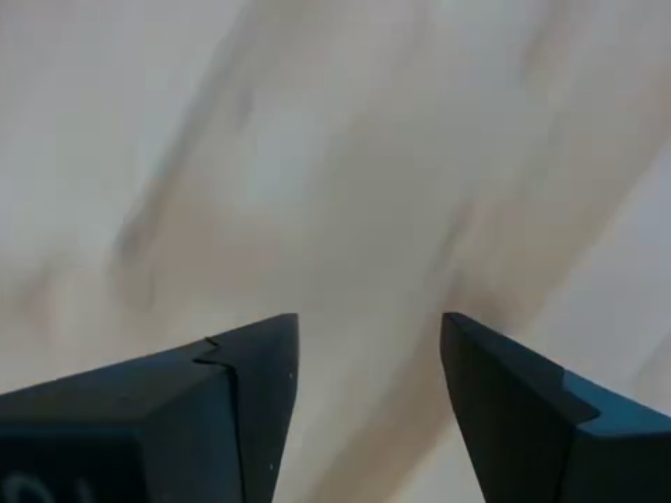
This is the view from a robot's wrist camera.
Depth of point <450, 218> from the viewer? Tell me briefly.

Maybe 0.148 m.

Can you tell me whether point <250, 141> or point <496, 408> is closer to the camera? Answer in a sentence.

Pretty sure it's point <496, 408>.

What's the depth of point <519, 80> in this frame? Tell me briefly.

Close to 0.142 m.

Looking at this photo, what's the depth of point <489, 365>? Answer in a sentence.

Its depth is about 0.079 m.

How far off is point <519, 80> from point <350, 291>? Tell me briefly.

Approximately 0.085 m.

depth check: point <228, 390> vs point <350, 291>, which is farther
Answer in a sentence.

Point <350, 291> sits farther back.

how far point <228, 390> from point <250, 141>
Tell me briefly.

~0.094 m

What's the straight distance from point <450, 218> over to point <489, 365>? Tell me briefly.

Just about 0.077 m.

